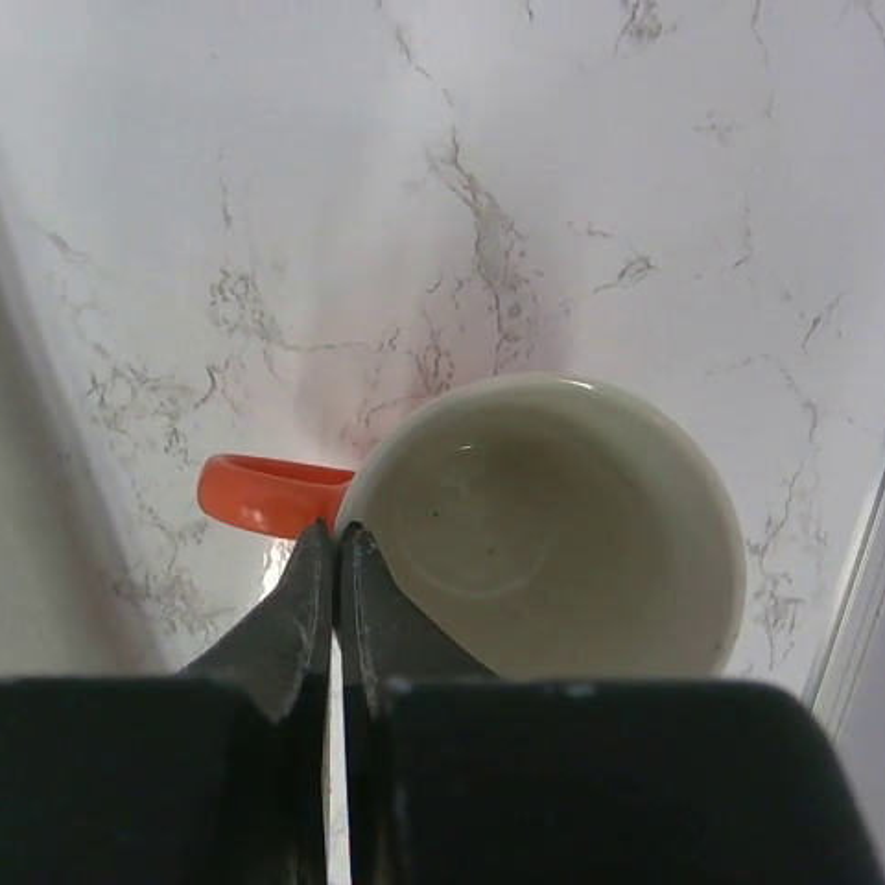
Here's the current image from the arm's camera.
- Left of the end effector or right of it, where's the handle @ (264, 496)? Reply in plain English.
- To center on the handle @ (264, 496), the arm must translate left.
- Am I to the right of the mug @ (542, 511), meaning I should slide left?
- No.
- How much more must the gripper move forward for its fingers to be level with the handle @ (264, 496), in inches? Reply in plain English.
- Measured along the approach axis, the fingertips are short of the handle @ (264, 496) by 0.9 inches.
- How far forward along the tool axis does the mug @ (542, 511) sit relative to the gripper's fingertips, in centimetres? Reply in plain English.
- For the fingertips to be even with the mug @ (542, 511), the arm must advance 3.2 centimetres.
